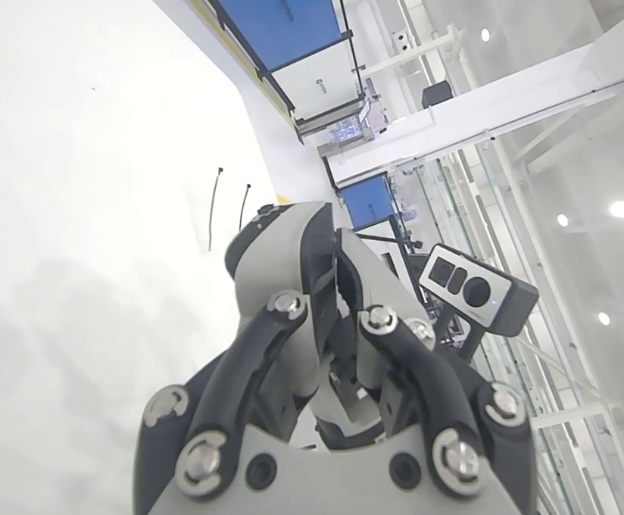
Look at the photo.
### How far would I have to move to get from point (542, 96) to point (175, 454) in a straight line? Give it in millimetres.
3647 mm

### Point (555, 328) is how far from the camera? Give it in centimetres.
415.2 cm

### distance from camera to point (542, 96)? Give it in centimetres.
268.8 cm

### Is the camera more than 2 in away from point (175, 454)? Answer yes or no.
yes

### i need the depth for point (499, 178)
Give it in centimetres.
406.8 cm

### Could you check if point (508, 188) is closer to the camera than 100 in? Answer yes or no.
no

